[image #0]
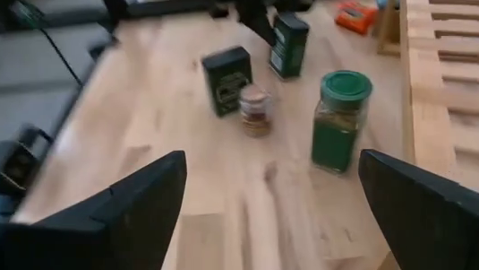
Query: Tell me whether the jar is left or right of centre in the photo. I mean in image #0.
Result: right
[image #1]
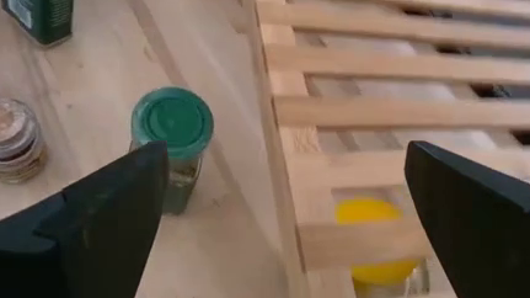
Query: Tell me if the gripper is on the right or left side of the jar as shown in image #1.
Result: right
